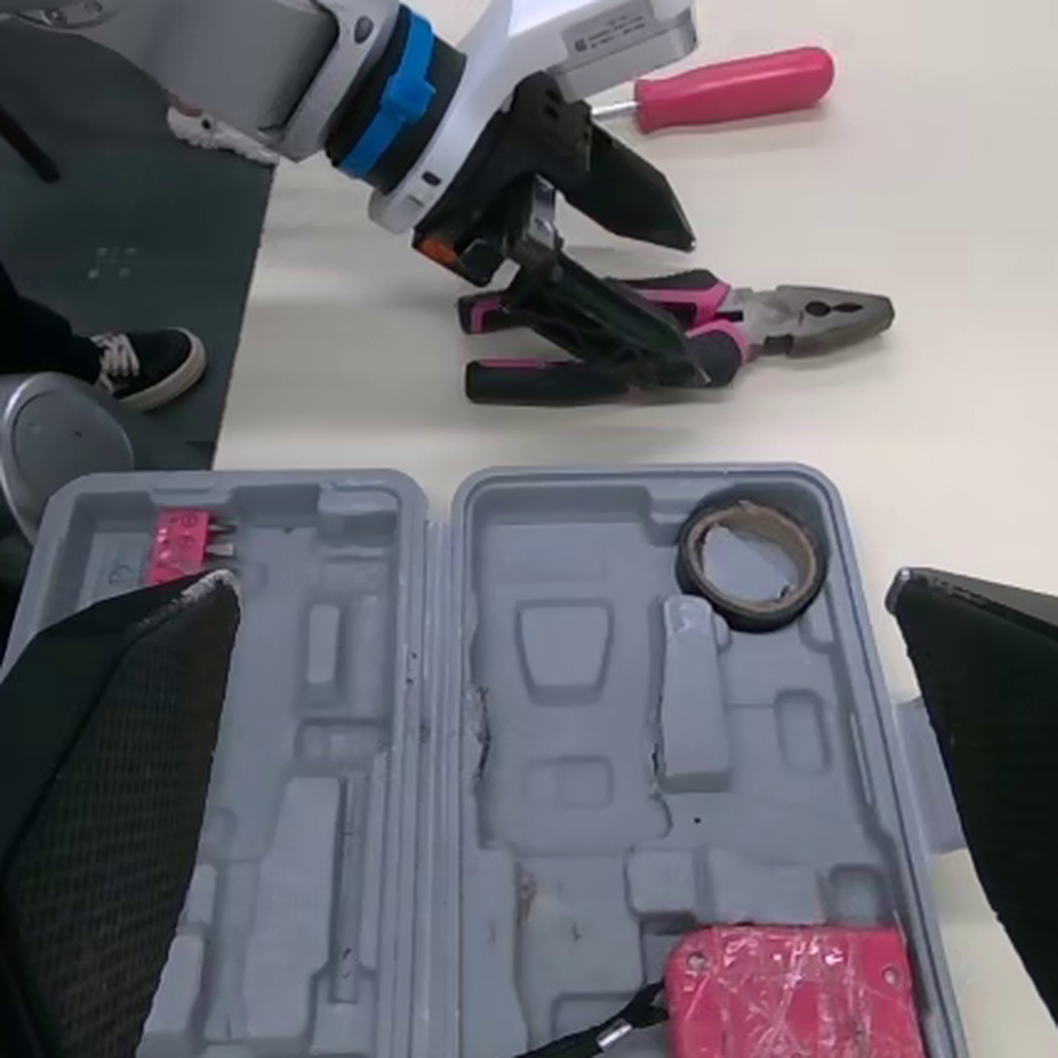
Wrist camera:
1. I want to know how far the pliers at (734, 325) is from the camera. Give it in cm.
34.3 centimetres
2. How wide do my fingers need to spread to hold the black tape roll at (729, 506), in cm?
4.3 centimetres
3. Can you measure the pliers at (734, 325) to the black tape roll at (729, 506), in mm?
77 millimetres
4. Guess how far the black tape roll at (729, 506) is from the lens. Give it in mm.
303 millimetres
